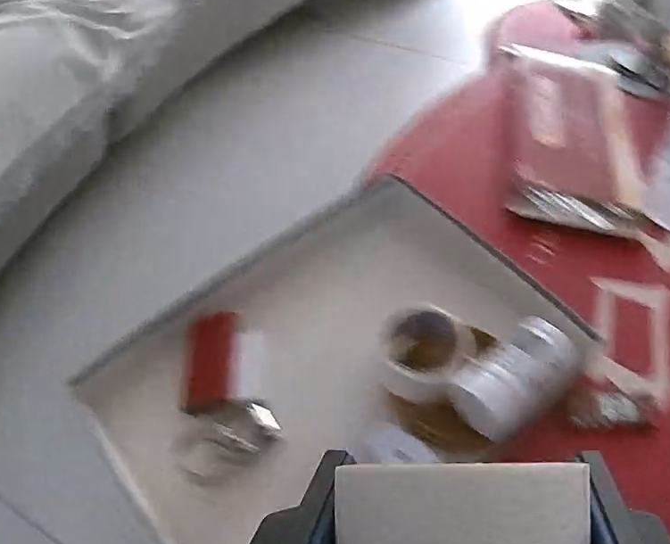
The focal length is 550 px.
The image puts the spot at pixel (668, 7) at a depth of fifty-one centimetres.
Of the spot at pixel (235, 538) and the spot at pixel (58, 492), the one farther from the camera is the spot at pixel (58, 492).
From the viewpoint of this photo, the spot at pixel (430, 408) is thirty-one centimetres away.
distance from the spot at pixel (235, 538) to the spot at pixel (430, 47) is roughly one hundred fifty-one centimetres
The spot at pixel (58, 492) lies at a distance from the spot at pixel (333, 112) of about one hundred centimetres.
